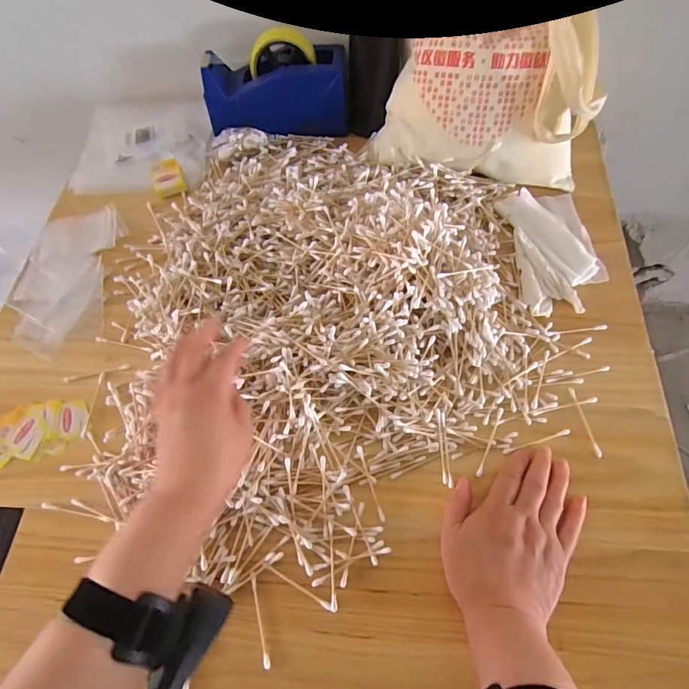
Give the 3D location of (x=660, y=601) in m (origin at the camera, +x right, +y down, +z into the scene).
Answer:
(0.278, 0.226, 0.370)

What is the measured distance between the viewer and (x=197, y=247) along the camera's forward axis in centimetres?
53.5

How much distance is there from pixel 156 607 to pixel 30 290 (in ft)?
1.53

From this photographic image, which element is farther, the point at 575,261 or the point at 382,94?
the point at 382,94

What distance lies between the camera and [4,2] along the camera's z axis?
1.17 m

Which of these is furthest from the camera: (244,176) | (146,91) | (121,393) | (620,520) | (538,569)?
(146,91)

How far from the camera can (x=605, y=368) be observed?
0.46m

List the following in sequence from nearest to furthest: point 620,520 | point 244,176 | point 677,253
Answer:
point 620,520 < point 244,176 < point 677,253

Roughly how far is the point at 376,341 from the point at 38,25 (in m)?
1.50

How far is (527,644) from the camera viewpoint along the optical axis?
299 millimetres

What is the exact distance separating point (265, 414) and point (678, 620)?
16.21 inches

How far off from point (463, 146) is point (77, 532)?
24.04 inches

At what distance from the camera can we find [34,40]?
47.22 inches

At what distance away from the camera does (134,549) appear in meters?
0.28

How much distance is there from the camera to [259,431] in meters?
0.42

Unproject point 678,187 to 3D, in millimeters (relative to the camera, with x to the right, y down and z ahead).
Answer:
(599, -282, 758)

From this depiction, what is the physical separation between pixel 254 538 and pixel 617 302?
1.610 ft

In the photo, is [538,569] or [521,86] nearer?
[538,569]

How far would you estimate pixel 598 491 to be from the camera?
0.41 m

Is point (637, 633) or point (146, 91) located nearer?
point (637, 633)

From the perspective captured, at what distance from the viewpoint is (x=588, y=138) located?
1.983ft

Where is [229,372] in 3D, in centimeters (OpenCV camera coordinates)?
(-9.6, 2.3, 35.1)

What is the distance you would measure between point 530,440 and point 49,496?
1.613 ft
